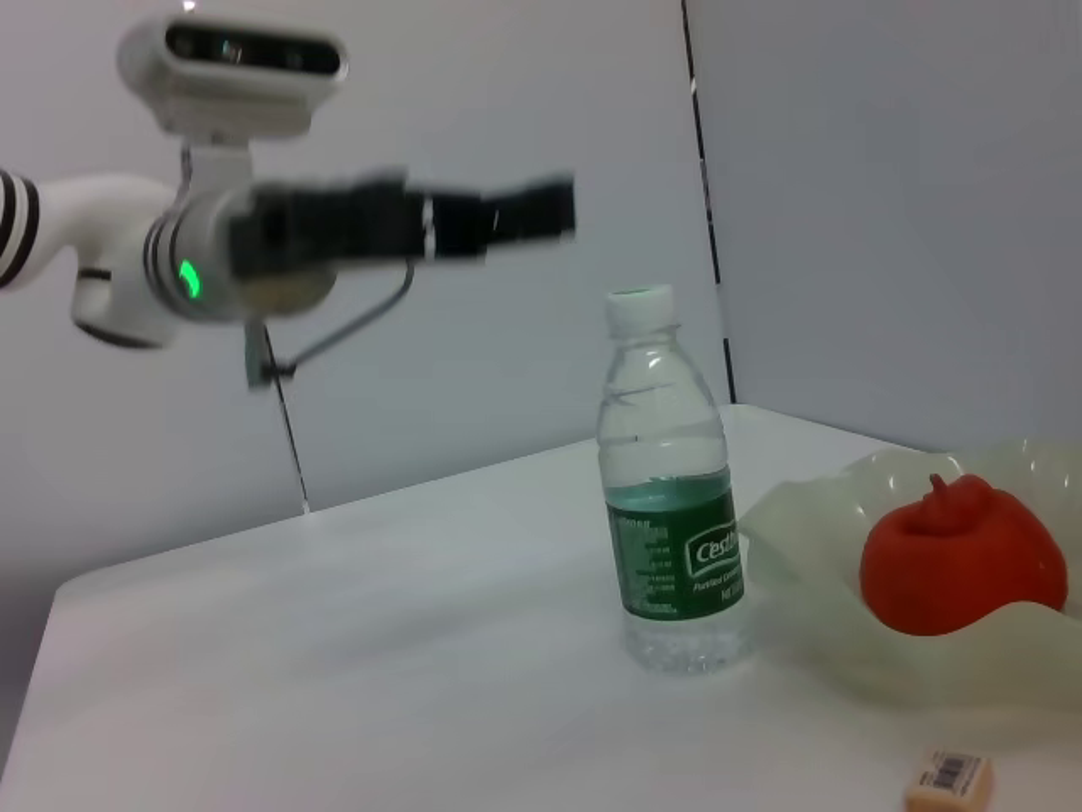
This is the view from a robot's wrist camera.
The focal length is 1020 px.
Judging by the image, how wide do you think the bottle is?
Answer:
57mm.
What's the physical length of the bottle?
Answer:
176mm.
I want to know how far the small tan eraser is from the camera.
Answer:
351mm.
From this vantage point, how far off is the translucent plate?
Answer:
379mm.
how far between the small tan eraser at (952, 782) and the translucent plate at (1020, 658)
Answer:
57mm.
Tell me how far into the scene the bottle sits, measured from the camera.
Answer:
455mm.
